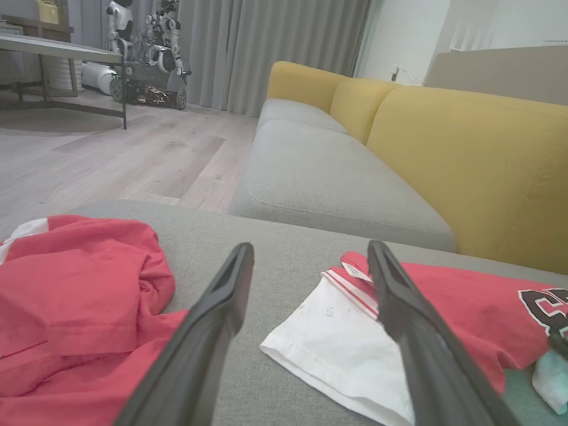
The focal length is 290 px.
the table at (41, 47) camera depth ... 59.3 inches
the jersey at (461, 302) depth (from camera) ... 10.6 inches
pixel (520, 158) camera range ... 23.7 inches
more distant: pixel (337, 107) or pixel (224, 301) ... pixel (337, 107)
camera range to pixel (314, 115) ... 82.4 inches
